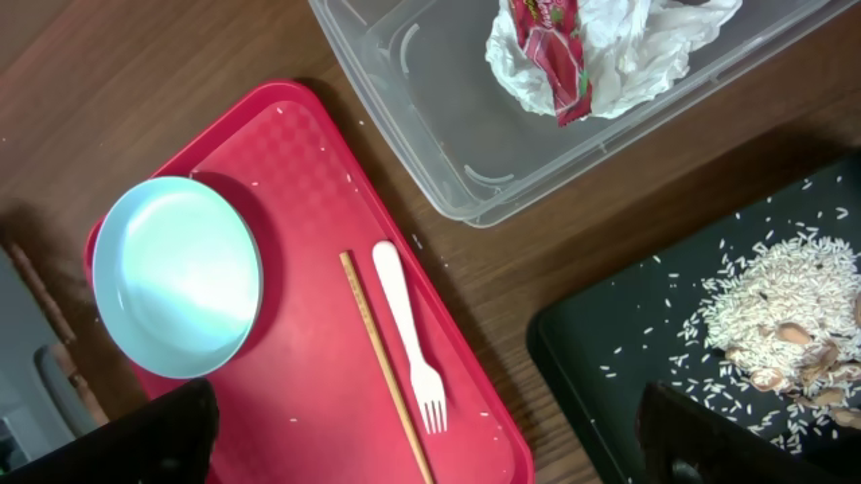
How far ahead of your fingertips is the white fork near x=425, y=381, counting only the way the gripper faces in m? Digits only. 0.205
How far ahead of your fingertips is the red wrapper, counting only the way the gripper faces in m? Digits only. 0.249
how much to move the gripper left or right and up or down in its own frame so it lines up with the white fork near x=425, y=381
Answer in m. left: 0.002; down: 0.181
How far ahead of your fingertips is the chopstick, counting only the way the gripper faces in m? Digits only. 0.261
